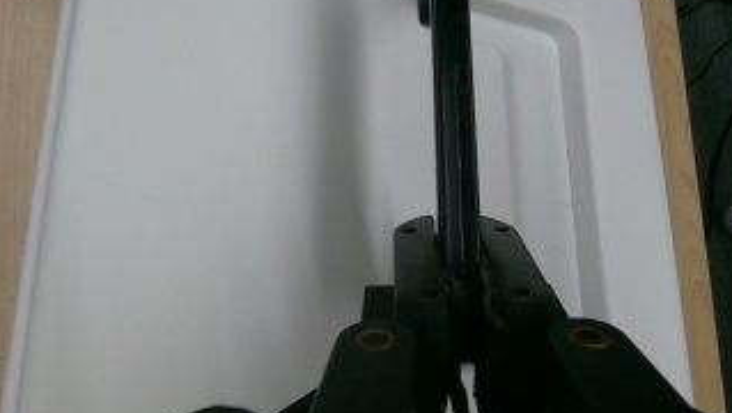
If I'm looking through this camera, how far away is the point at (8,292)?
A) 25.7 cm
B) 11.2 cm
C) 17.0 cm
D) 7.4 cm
A
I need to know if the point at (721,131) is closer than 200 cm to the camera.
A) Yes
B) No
A
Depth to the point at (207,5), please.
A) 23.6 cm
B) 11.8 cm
A
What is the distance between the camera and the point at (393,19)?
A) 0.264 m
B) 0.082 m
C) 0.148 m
A
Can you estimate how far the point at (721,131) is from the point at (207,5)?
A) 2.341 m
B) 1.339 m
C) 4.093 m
B
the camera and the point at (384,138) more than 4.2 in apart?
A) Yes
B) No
A
